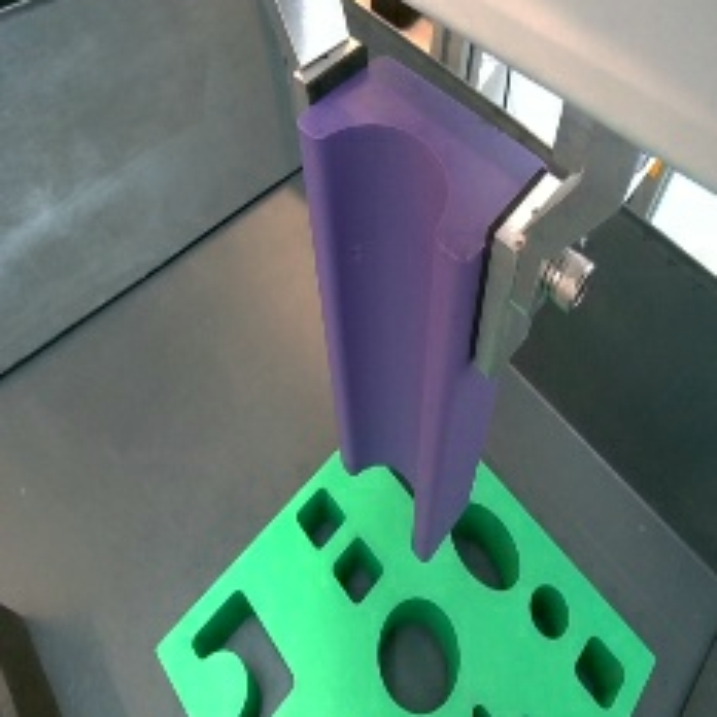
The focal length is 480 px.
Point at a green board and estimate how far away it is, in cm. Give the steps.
Position in the image: (530, 650)
Opposite edges: (193, 607), (610, 607)
Size in pixels = 610 - 193 = 417 px
Real size ≈ 27.6 cm
Distance = focal length * real size / size in pixels = 480 * 27.6 / 417 = 31.8 cm
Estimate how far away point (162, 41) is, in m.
0.477
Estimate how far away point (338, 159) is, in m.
0.130
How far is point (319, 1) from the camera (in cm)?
12.8
